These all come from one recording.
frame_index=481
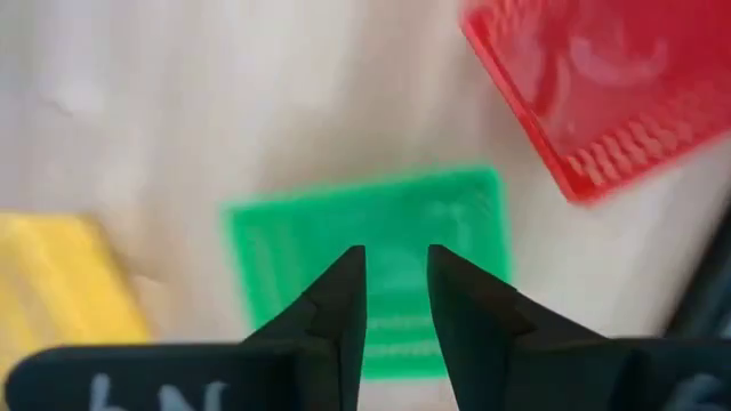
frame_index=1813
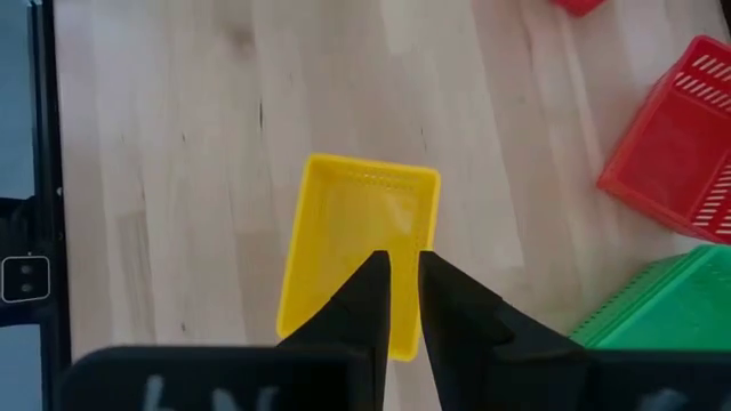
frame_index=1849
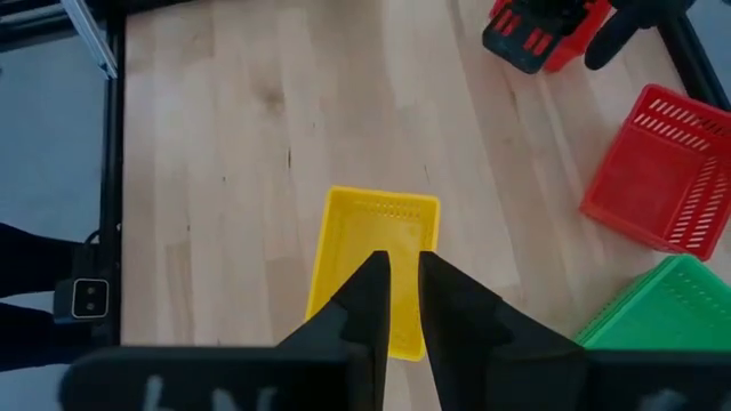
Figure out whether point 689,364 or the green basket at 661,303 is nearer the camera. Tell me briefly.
Point 689,364 is in front.
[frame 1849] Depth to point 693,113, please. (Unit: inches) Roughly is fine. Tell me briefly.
Depth: 15 inches.
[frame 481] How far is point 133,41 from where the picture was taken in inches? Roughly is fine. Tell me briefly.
Approximately 11 inches.
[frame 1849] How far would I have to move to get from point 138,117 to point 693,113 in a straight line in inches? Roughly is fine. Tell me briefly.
Straight line: 27 inches.
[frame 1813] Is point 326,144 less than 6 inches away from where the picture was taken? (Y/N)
N
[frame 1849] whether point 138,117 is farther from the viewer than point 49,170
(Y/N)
N
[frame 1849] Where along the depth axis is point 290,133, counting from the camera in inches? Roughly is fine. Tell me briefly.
Estimated at 19 inches.
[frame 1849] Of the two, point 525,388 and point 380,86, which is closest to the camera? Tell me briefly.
Point 525,388.
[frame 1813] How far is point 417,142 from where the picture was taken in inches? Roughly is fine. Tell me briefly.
Estimated at 15 inches.
